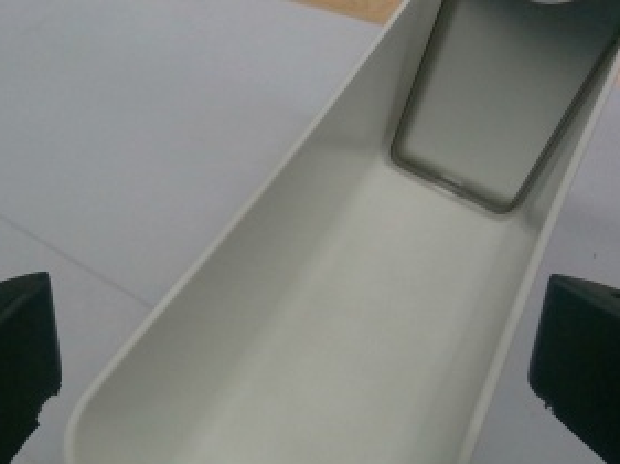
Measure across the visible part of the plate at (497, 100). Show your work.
Real span: about 7.8 cm
Edges: (431, 40), (574, 110)
Apparent span = sqrt((574 - 431)^2 + (110 - 40)^2) = 159 px
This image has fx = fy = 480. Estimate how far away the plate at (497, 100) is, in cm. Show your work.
Distance from the camera = focal length * real span / apparent span = 480 * 7.8 / 159 = 23.5 cm
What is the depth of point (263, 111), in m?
0.345
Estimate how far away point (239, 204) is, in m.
0.299
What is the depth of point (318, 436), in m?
0.219
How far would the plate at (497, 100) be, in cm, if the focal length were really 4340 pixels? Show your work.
Distance from the camera = focal length * real span / apparent span = 4340 * 7.8 / 159 = 212.9 cm
